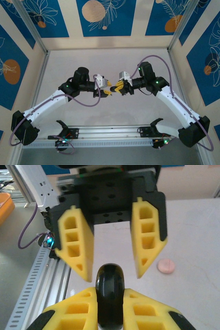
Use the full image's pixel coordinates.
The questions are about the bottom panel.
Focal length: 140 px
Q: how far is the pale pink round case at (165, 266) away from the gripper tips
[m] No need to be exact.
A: 0.35
